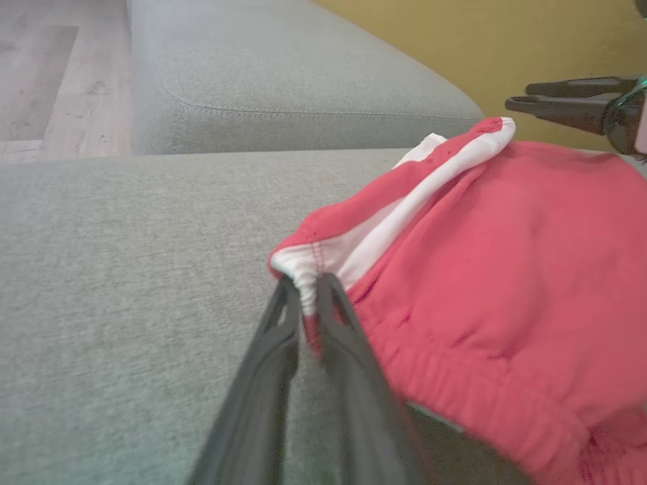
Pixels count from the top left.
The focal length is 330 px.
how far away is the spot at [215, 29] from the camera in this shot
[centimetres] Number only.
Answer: 53.0
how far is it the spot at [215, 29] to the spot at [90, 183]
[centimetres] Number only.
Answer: 48.2
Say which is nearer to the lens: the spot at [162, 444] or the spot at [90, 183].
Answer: spot at [162, 444]
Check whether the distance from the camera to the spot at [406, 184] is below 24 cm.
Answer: yes
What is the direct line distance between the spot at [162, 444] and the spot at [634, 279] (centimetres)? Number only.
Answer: 20.0
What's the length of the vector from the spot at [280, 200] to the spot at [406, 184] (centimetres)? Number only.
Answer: 6.7
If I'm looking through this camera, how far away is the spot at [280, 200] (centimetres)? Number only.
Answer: 18.3
